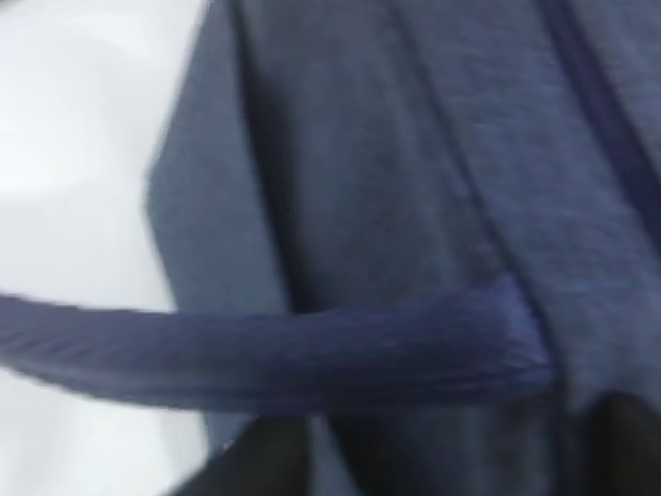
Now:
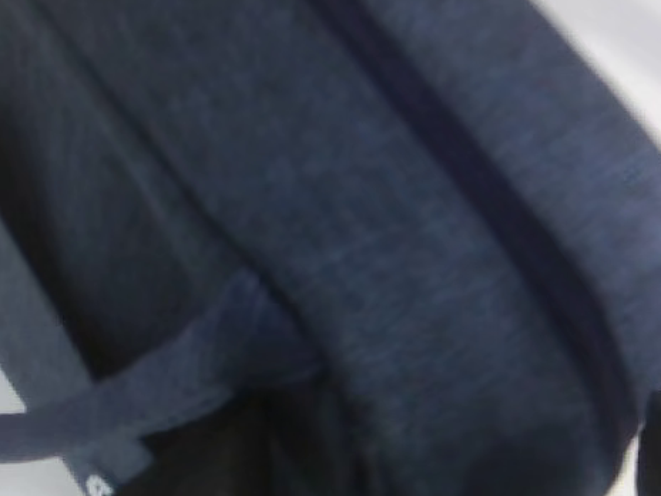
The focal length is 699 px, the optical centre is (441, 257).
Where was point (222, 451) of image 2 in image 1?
on the gripper
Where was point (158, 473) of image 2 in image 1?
on the gripper
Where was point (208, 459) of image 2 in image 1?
on the gripper
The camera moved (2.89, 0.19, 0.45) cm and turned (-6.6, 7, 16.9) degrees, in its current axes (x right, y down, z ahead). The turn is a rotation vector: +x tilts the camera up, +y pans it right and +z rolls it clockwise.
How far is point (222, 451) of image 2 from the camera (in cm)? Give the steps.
In image 1: it moves with the camera, so can't triangulate
Depth ~ 9.6 cm
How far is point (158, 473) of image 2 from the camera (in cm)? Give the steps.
In image 1: it moves with the camera, so can't triangulate
Depth ~ 8.9 cm
